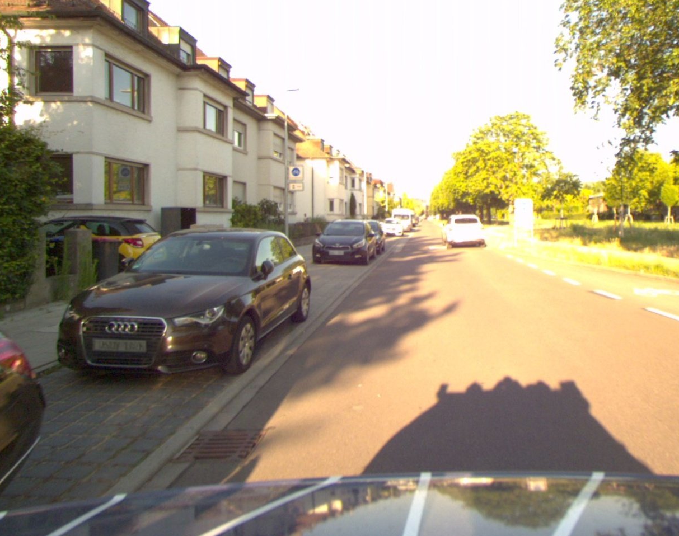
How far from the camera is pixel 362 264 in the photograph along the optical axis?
653 inches

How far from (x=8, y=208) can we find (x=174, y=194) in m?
11.8

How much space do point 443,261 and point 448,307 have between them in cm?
1003

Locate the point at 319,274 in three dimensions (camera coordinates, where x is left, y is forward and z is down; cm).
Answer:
(40, 1457, 15)

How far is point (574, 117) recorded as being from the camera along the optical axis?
40.9 feet

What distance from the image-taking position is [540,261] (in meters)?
16.7

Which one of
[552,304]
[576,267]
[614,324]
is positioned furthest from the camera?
[576,267]

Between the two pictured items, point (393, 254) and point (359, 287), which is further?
point (393, 254)

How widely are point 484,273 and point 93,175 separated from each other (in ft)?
37.2

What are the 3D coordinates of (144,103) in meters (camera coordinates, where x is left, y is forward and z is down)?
(6.23, 17.83, -5.52)

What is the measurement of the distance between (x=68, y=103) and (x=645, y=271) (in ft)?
52.1

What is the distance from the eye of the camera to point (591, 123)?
12799mm

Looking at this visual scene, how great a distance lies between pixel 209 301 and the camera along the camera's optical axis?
5406 mm

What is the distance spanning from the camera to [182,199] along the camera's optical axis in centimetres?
2010

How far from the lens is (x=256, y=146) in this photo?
2824 centimetres

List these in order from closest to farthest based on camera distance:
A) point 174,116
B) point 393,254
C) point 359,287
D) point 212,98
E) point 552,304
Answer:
point 552,304
point 359,287
point 174,116
point 212,98
point 393,254

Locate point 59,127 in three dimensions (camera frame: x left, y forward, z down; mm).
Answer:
(7442, 15246, -3913)

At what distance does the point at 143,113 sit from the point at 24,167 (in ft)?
33.8

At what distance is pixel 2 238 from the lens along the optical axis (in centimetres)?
803

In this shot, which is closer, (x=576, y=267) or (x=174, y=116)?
(x=576, y=267)

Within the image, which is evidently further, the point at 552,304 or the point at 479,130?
the point at 479,130

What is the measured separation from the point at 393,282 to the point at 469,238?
34.8 feet

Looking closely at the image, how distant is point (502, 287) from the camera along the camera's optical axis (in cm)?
1147
